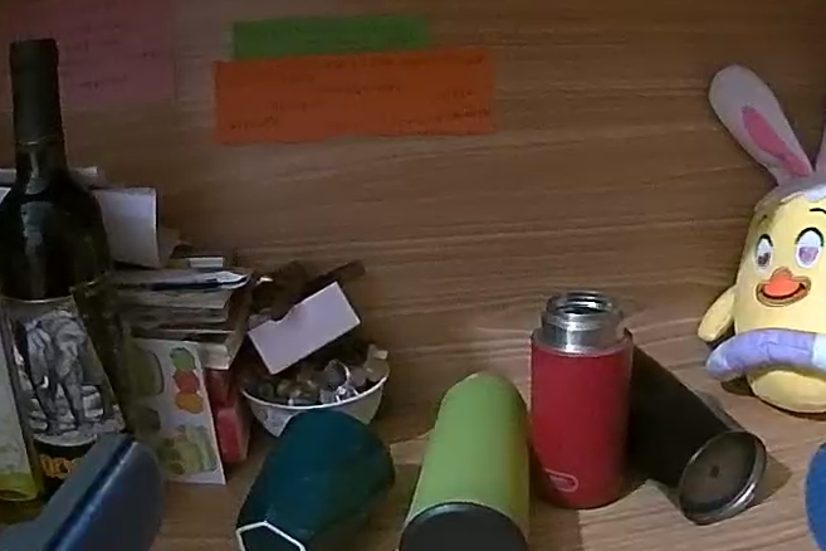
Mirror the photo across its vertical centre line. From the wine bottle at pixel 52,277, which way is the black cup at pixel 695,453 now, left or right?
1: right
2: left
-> 2
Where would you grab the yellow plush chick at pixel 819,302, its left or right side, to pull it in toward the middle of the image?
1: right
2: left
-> 2
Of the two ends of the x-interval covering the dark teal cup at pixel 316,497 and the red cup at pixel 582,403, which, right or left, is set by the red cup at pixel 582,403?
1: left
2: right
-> 2
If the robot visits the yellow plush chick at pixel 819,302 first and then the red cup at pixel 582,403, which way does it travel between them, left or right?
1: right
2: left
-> 2
